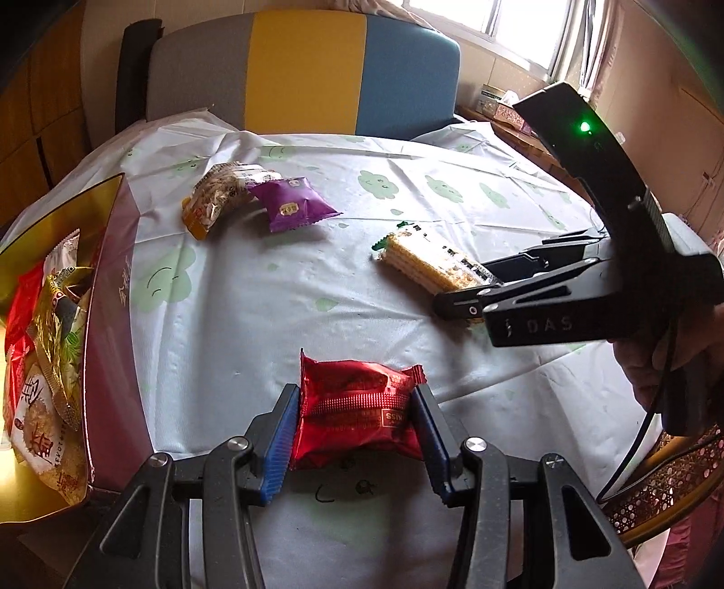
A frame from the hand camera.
In this image, the depth of the purple packet located at (292, 204) is roughly 0.19 meters.
The range from the camera to the red foil snack packet located at (358, 412) is 0.10 meters.
The nut packet located at (222, 197) is at a depth of 0.19 meters.
The depth of the spot at pixel (227, 410) is 0.12 meters.
In camera coordinates, the spot at pixel (494, 295) has a depth of 0.13 meters.
The purple packet located at (292, 204) and the spot at pixel (550, 205) sit about 0.47 meters from each other.
From the lens, the spot at pixel (183, 229) is about 0.19 meters away.
